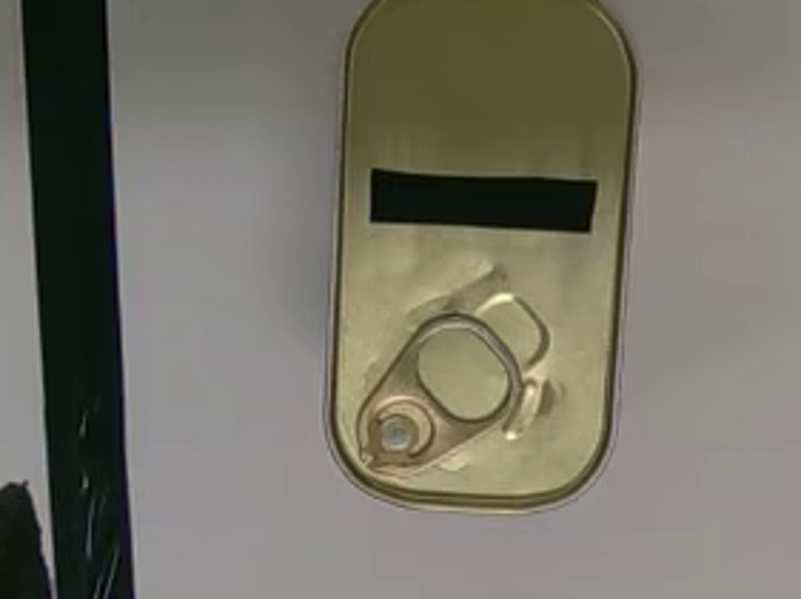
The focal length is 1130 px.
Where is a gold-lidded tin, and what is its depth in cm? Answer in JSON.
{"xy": [488, 129], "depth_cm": 21.4}
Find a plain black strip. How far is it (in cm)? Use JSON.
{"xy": [406, 198], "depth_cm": 21.4}
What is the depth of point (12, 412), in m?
0.258
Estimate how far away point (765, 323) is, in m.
0.269
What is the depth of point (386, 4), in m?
0.208
